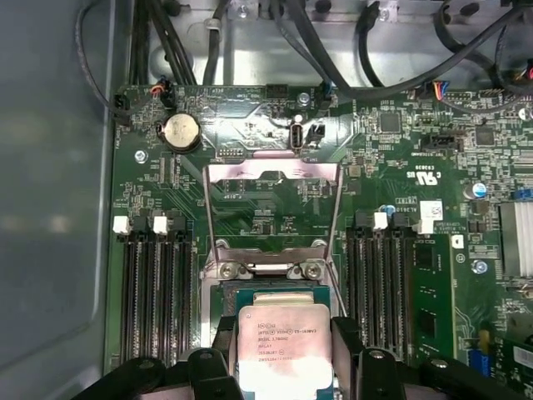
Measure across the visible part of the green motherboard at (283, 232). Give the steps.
Real span: about 20.9 cm
Edges: (131, 224), (501, 244)
Span in pixels = sqrt((501 - 131)^2 + (244 - 224)^2) = 371 px
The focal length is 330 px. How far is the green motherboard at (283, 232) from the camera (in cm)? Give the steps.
Depth = focal length * real span / span in pixels = 330 * 20.9 / 371 = 18.6 cm
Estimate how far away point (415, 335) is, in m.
0.18
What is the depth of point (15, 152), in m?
0.12
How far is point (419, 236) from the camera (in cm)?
17.4
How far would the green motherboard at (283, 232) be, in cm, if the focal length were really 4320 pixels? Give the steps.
Depth = focal length * real span / span in pixels = 4320 * 20.9 / 371 = 243.4 cm
